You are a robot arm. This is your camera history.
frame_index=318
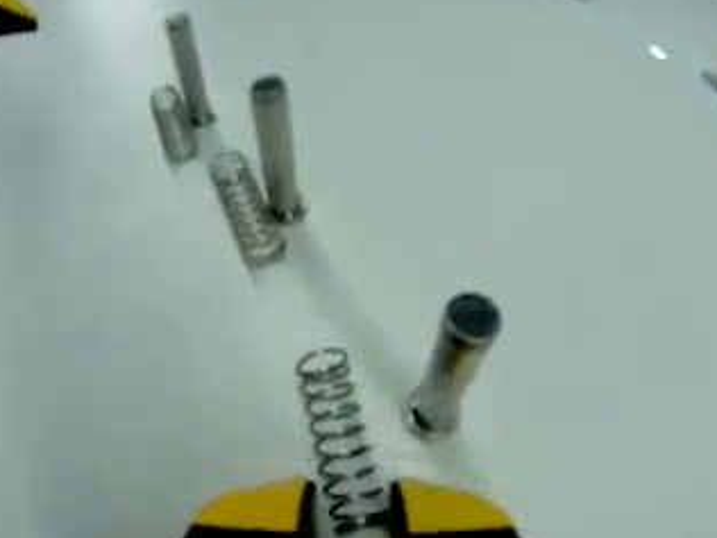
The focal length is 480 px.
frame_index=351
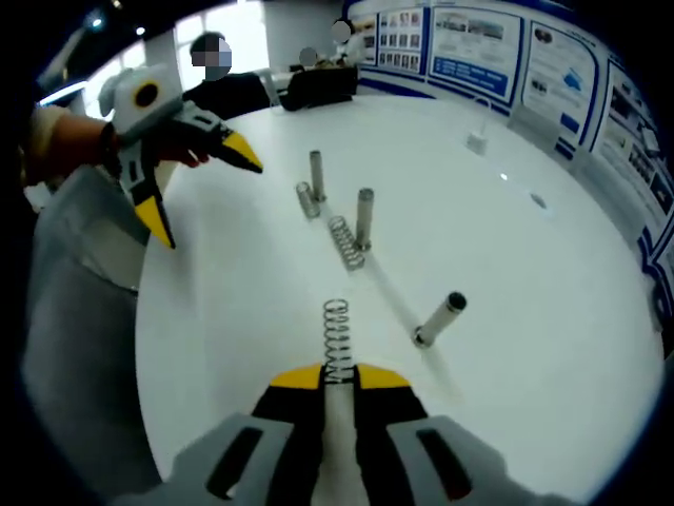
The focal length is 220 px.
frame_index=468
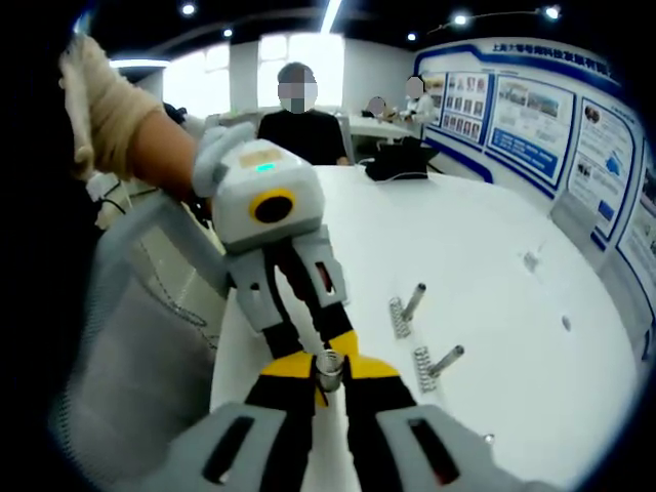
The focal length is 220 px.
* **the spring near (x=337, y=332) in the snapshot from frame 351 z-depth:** 14.9 centimeters.
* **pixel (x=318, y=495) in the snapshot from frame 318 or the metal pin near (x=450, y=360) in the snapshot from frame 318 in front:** The metal pin near (x=450, y=360) in the snapshot from frame 318.
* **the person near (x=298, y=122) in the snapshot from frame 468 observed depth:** 99.0 centimeters.
